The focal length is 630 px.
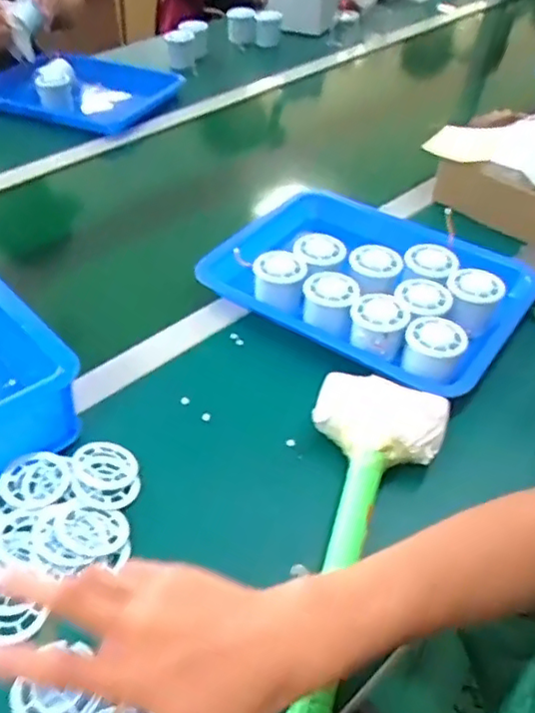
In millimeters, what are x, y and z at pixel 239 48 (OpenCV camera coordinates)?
(-60, -618, 1292)

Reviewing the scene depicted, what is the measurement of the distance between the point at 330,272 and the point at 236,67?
84.8 cm

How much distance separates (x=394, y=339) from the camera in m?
0.641

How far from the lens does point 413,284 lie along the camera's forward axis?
68.4 cm

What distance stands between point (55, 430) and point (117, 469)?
0.224 ft

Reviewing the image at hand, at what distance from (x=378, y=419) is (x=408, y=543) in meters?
0.172

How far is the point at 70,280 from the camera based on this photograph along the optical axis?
1353 millimetres

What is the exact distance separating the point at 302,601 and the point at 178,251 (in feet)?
3.869

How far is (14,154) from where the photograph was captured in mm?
1066

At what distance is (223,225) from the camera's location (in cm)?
153.8

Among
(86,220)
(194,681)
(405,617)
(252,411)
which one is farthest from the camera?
(86,220)

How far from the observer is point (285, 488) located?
57.9 centimetres

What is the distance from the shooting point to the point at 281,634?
1.086 feet

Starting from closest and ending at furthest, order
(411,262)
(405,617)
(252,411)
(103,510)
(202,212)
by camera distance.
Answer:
(405,617) < (103,510) < (252,411) < (411,262) < (202,212)

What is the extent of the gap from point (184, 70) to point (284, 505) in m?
0.983

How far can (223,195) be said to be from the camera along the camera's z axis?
1.560m

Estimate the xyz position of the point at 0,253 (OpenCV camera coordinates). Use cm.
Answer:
(-55.8, -21.5, 127.9)

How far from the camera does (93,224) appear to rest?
4.393 ft

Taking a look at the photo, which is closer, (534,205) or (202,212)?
(534,205)

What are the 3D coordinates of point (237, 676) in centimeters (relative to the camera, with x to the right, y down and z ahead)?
(-1.6, 16.6, 32.0)

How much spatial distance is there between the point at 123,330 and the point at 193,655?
46.24 inches

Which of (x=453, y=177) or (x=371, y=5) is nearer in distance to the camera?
(x=453, y=177)

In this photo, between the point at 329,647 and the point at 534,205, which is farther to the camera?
the point at 534,205
